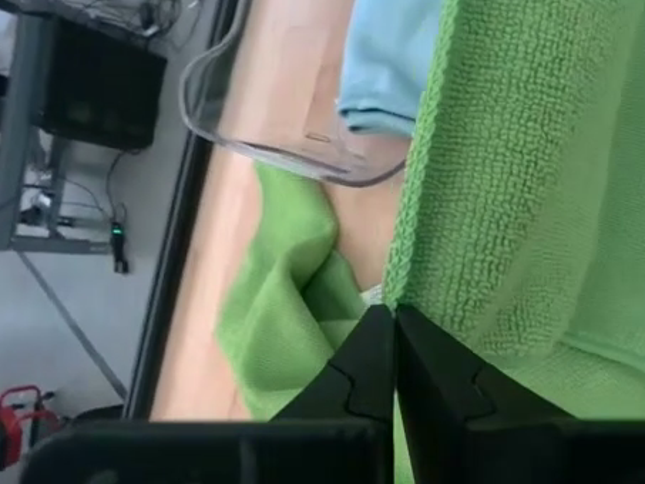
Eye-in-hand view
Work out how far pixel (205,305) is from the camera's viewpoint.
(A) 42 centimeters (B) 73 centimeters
A
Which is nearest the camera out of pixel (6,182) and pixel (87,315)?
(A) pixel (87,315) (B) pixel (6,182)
B
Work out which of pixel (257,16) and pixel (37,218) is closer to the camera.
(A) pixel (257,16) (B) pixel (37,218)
A
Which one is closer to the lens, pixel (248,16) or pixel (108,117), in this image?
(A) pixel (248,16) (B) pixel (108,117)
A
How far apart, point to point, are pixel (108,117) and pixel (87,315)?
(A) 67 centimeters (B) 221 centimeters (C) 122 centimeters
C
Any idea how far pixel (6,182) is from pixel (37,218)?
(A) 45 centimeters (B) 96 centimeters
A
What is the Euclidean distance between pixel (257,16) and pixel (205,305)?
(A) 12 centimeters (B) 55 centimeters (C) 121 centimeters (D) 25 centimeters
D
